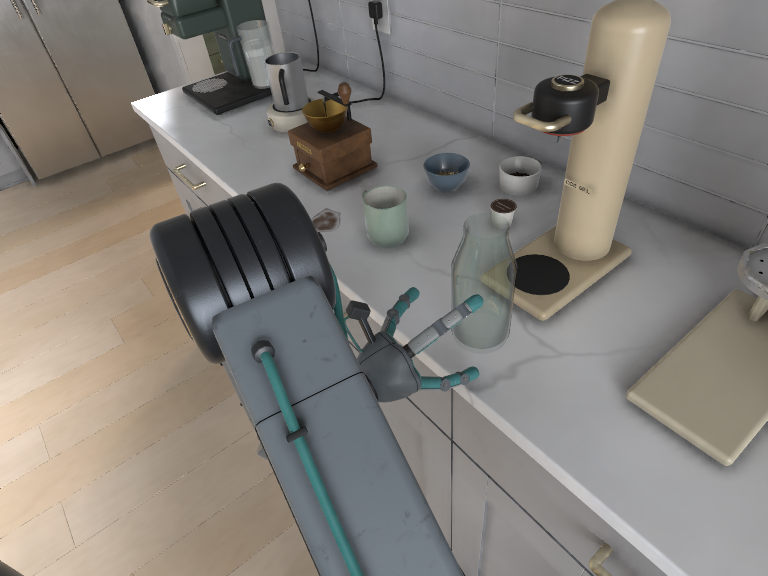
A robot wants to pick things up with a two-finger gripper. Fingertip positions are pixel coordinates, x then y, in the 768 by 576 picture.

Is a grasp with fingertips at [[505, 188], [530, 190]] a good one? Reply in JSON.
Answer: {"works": false, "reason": "too_narrow"}

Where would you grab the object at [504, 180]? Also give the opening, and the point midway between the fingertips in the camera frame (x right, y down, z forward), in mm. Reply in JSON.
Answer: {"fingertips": [[496, 184], [540, 186]], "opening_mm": 90, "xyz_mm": [285, -217, 1093]}

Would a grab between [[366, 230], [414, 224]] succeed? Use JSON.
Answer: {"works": false, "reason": "slips"}

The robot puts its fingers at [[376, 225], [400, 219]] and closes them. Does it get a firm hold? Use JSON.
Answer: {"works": false, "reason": "finger_hits_object"}

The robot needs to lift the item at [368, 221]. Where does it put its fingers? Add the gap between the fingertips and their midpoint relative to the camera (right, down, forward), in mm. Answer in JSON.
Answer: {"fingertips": [[363, 221], [410, 215]], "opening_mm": 90, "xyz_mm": [6, -130, 966]}

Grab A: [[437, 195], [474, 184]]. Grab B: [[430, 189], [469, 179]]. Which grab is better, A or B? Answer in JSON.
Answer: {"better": "B", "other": "slips"}

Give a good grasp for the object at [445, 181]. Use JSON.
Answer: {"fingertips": [[429, 189], [471, 182]]}

